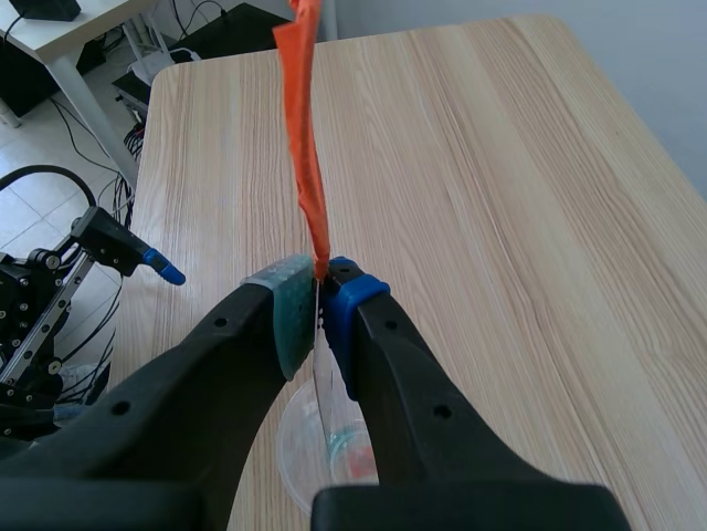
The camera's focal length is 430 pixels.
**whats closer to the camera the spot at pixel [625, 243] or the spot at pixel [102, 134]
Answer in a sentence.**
For the spot at pixel [625, 243] versus the spot at pixel [102, 134], closer to the camera is the spot at pixel [625, 243].

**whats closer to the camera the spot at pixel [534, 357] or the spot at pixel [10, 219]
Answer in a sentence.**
For the spot at pixel [534, 357] versus the spot at pixel [10, 219], closer to the camera is the spot at pixel [534, 357].

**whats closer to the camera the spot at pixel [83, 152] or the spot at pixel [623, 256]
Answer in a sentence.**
For the spot at pixel [83, 152] versus the spot at pixel [623, 256], closer to the camera is the spot at pixel [623, 256].

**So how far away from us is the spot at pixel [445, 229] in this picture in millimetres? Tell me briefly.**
The spot at pixel [445, 229] sits 451 mm from the camera.

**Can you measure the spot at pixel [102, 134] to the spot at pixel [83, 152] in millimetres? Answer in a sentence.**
From the spot at pixel [102, 134] to the spot at pixel [83, 152] it is 982 mm.

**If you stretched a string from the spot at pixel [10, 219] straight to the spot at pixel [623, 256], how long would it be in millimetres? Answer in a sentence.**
The segment joining the spot at pixel [10, 219] and the spot at pixel [623, 256] has a length of 1767 mm.

